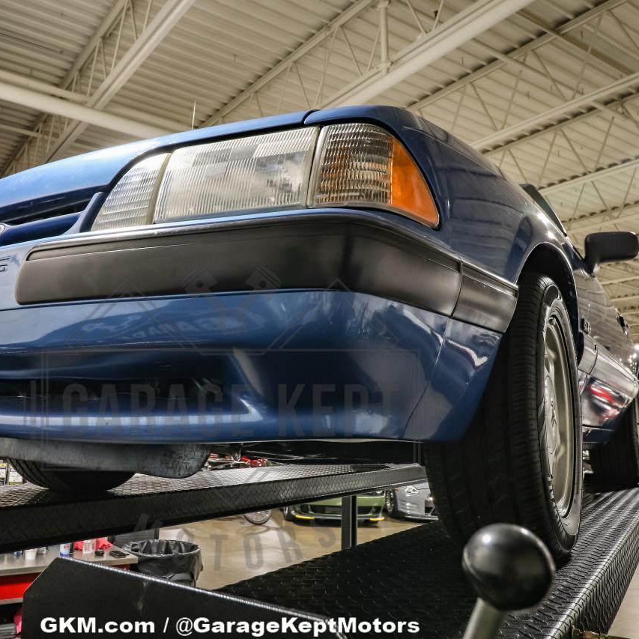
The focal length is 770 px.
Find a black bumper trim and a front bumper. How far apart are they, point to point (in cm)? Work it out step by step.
Black bumper trim: pixel (269, 267), depth: about 147.4 cm
Front bumper: pixel (189, 326), depth: about 154.9 cm
Offset across the image: about 19.3 cm
Depth offset = 154.9 - 147.4 = 7.5 cm
Straight-line distance = sqrt(offset across the image^2 + depth offset^2) = sqrt(19.3^2 + 7.5^2) = 20.7 cm
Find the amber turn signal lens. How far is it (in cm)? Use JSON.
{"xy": [371, 173], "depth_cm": 161.2}
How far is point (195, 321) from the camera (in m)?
1.542
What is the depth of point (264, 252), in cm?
148.3
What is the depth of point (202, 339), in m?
1.552
